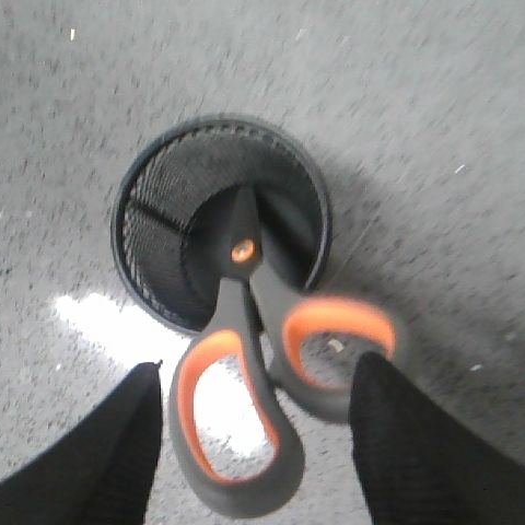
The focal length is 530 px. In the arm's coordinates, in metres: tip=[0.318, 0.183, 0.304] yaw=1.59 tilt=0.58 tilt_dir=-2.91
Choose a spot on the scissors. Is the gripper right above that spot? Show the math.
Scissors: at (254, 300)
Spot straight below the gripper: (281, 388)
Gap right in the image ≈ -0.011 m
Gap up in the image ≈ 0.028 m
Image right, in the arm's axes = (cos(yaw), sin(yaw)) = (cos(1.59), sin(1.59)) = (-0.019, 1.000)
Image up, in the arm's axes = (-sin(yaw), cos(yaw)) = (-1.000, -0.019)
Move = gap right * image right + gap up * image up = -0.011 * (-0.019, 1.000) + 0.028 * (-1.000, -0.019) = (-0.028, -0.012) m
New position = tip + move = (0.318, 0.183) + (-0.028, -0.012) = (0.290, 0.171) m
Distance to move = sqrt((-0.028)^2 + (-0.012)^2) = 0.030 m
Lined up (within 0.02 m)? 0.030 >= 0.02, so no
